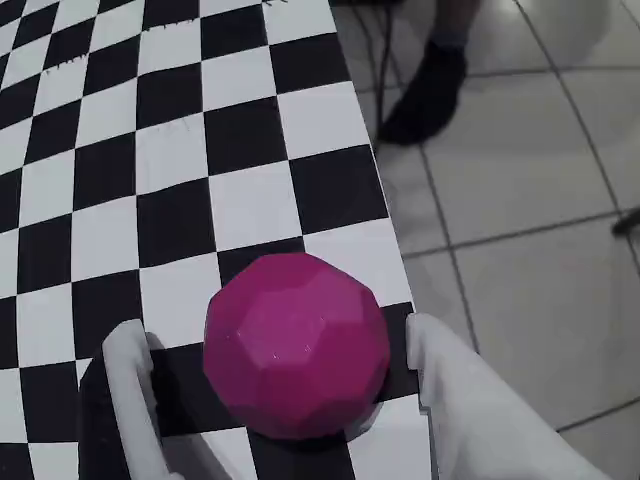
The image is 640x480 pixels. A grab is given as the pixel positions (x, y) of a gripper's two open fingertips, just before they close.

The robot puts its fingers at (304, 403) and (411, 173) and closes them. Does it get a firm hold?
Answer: No

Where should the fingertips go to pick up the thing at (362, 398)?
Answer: [[188, 429], [418, 289]]

